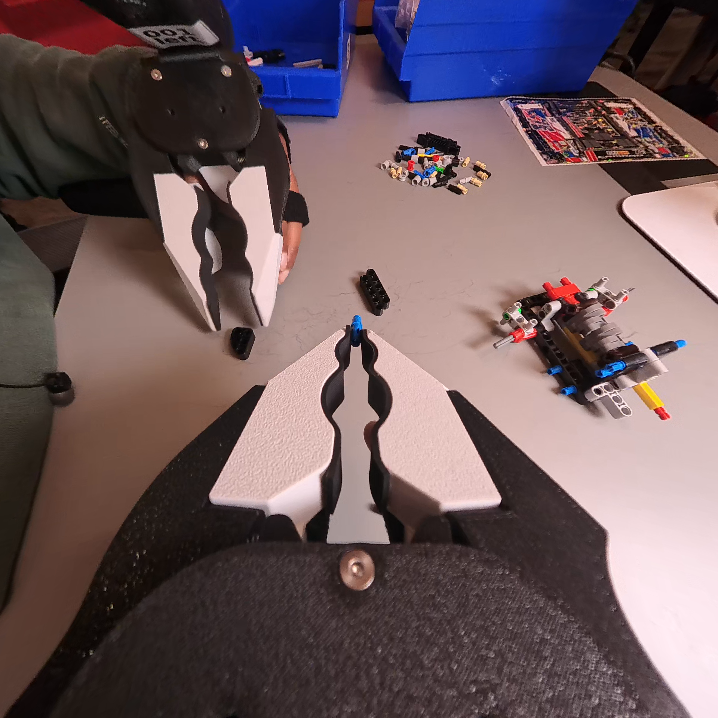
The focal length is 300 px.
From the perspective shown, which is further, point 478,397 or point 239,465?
point 478,397

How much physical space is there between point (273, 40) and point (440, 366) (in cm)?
67.5

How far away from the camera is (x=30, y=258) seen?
24.9cm

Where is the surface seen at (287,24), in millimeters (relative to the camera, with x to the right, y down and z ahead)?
(-122, -568, 512)

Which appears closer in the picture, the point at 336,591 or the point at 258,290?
the point at 336,591

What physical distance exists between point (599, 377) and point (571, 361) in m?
0.021

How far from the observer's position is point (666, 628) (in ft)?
0.485

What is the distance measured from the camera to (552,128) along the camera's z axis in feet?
1.290

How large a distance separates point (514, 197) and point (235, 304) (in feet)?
1.001

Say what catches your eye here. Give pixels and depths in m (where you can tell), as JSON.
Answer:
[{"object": "little blue peg", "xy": [355, 330]}, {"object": "table", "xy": [447, 241], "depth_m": 0.286}, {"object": "half-built model", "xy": [582, 346], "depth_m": 0.213}]

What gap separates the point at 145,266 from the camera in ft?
0.872

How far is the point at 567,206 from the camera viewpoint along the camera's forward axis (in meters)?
0.313

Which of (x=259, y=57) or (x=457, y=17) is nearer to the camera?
(x=457, y=17)

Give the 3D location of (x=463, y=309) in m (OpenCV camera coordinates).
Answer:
(0.085, -0.041, 0.245)

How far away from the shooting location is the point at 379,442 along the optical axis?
3.04 inches

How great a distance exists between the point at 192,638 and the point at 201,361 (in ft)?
0.667

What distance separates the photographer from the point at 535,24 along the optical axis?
1.205 feet

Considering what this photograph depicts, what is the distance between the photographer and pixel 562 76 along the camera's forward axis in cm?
42.6
